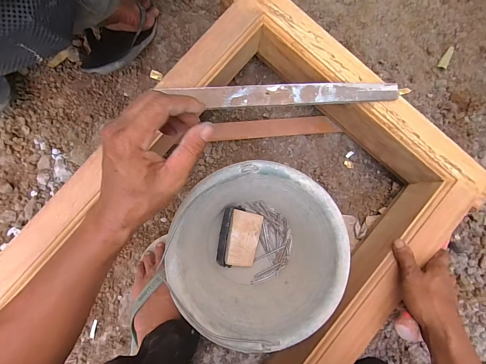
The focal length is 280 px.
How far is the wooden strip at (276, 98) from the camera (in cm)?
43.0
